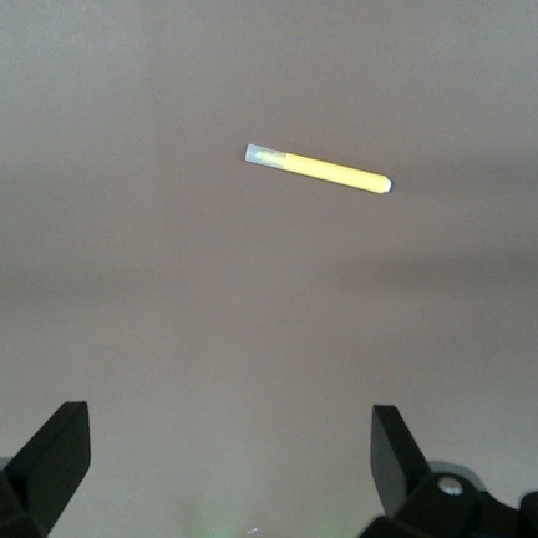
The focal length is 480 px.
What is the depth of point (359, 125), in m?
0.424
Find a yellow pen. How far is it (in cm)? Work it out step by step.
Location: (258, 155)
Edges: (245, 152), (390, 186)
Size in the image = √((390 - 245)² + (186 - 152)²) = 149 px
True size ≈ 13.4 cm
Distance from the camera = focal length × true size / size in the image = 480 × 13.4 / 149 = 43.2 cm
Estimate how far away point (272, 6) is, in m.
0.397
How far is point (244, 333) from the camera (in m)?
0.499
